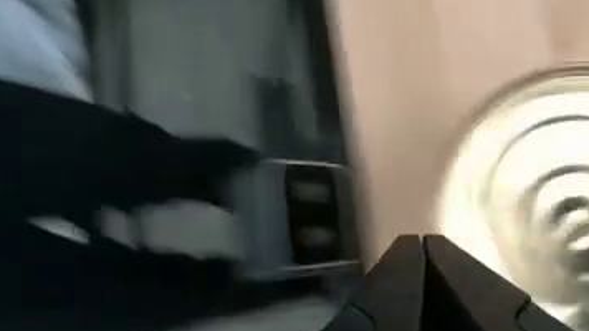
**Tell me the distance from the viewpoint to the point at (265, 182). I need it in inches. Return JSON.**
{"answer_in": 8.0}

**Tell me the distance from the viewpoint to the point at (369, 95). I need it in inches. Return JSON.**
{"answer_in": 9.3}

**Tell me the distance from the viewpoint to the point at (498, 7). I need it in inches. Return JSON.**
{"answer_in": 7.7}

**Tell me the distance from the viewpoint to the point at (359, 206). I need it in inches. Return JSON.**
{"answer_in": 9.3}

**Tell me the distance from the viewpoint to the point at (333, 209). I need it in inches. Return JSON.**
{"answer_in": 8.7}

